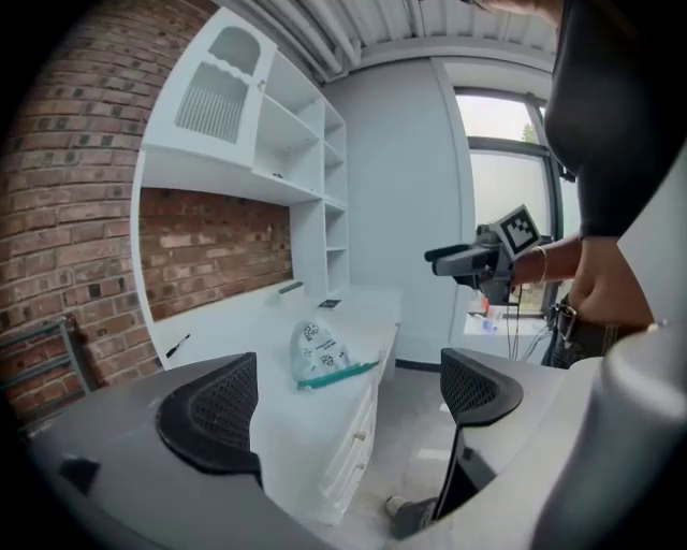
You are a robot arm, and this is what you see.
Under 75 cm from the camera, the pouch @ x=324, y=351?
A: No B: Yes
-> B
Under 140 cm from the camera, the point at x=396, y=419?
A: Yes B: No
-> A
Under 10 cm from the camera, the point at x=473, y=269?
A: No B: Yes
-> A
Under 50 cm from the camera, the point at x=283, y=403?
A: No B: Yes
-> B
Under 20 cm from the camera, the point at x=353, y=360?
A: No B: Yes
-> A
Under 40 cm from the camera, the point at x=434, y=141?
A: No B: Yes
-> A
